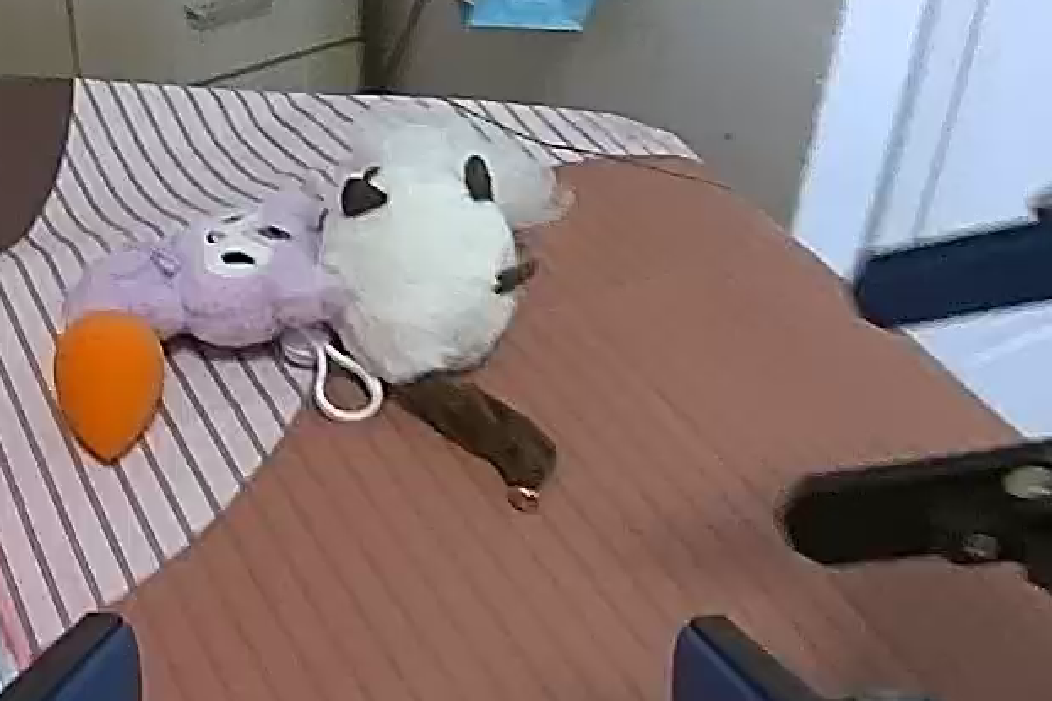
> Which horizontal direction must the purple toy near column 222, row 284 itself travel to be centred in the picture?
Right
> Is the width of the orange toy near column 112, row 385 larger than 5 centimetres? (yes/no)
No
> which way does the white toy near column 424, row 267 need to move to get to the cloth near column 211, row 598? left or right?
Left
